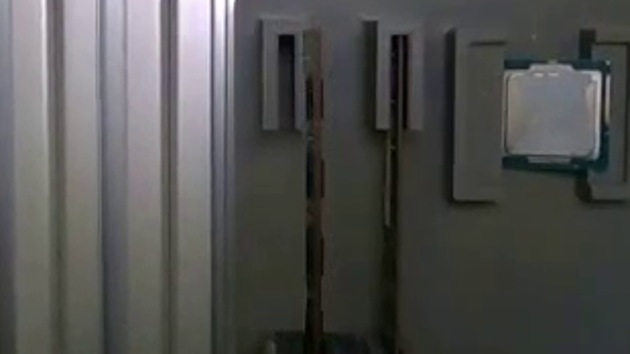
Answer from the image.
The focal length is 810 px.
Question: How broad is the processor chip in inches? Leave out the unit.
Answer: 1.3

